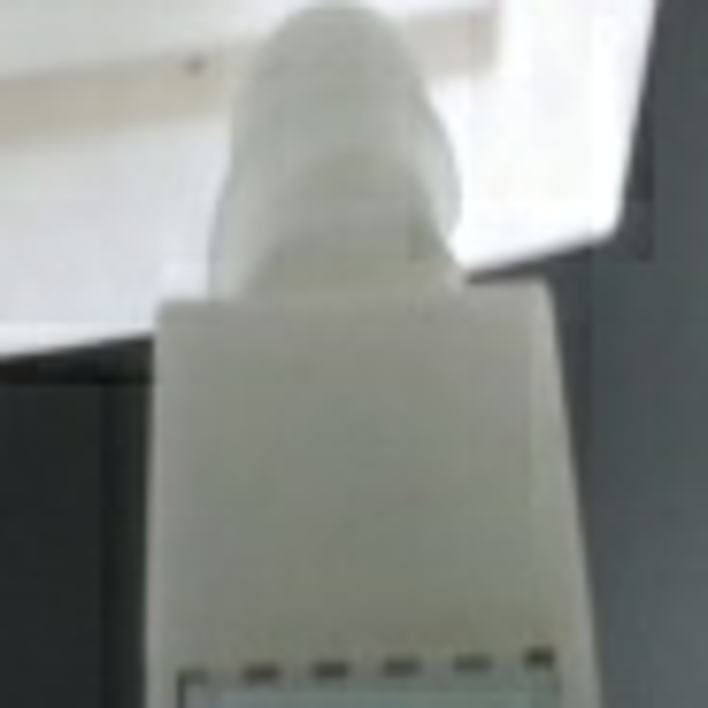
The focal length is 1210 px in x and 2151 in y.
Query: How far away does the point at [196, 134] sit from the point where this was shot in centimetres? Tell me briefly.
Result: It's 15.3 cm away.
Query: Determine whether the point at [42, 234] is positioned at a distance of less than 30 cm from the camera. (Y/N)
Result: Y
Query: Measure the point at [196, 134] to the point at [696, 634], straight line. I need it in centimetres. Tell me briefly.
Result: Somewhere around 15.3 cm.
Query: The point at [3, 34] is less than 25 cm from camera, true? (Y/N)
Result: Y
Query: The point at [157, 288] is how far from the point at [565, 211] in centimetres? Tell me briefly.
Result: My estimate is 5.6 cm.
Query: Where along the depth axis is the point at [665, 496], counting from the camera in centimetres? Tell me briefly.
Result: The camera is 24.4 cm from the point at [665, 496].
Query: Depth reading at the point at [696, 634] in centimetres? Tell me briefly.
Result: I'd estimate 26.4 cm.
